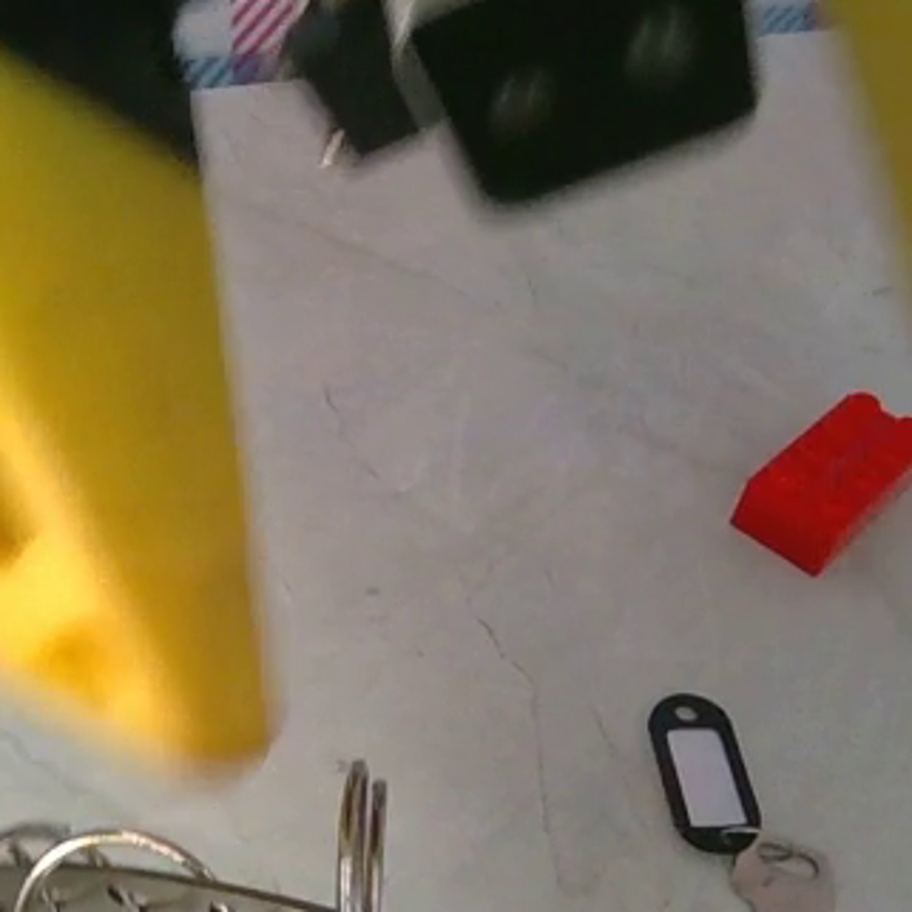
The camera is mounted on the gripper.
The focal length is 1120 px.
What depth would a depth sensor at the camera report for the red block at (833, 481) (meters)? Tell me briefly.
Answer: It's about 0.340 m away.
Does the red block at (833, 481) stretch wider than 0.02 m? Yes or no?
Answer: Yes
